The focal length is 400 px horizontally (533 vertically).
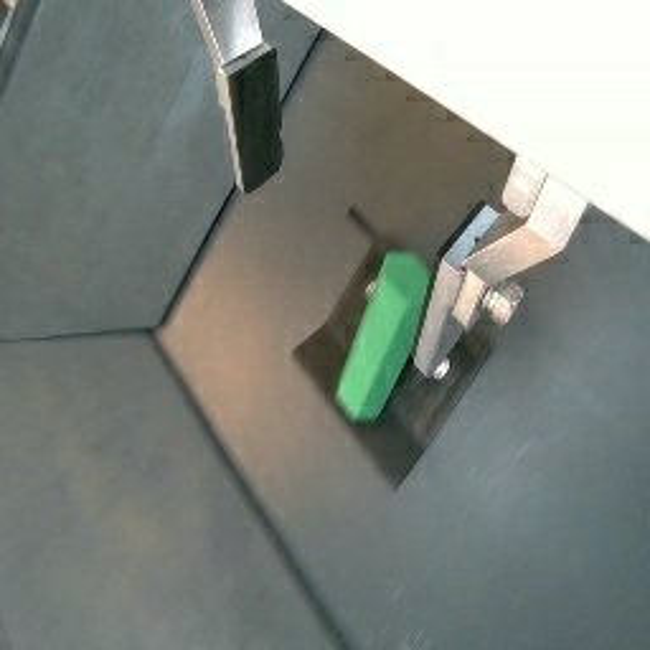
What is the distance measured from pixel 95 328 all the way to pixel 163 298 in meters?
0.080

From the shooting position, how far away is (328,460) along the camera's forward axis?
361 mm

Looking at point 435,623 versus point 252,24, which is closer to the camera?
point 252,24

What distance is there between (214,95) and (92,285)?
0.200 meters

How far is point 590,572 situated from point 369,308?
8.24 inches

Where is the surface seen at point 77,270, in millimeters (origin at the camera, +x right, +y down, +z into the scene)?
(-254, -43, 416)

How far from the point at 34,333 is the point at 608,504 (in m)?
0.543

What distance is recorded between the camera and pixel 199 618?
0.331m

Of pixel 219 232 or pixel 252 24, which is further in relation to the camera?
pixel 219 232

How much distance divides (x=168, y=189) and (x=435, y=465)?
0.325 m

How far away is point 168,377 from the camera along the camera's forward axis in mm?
435

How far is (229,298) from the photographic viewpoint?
416mm

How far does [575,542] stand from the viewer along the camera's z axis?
0.921 feet

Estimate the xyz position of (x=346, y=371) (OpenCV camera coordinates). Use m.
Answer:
(0.022, 0.027, 0.306)

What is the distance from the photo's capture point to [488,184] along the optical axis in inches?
12.54

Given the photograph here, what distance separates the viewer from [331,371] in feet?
1.107

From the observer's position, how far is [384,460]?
0.306 m

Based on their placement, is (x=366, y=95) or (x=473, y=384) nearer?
(x=473, y=384)

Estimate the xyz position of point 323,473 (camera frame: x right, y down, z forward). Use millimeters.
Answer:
(5, 102, 362)

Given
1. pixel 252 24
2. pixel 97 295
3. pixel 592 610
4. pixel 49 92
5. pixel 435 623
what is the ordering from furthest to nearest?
pixel 97 295, pixel 49 92, pixel 435 623, pixel 592 610, pixel 252 24

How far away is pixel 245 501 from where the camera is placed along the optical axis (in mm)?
382

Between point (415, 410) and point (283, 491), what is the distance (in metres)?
0.142

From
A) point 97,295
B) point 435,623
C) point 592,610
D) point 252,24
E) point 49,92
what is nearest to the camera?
point 252,24
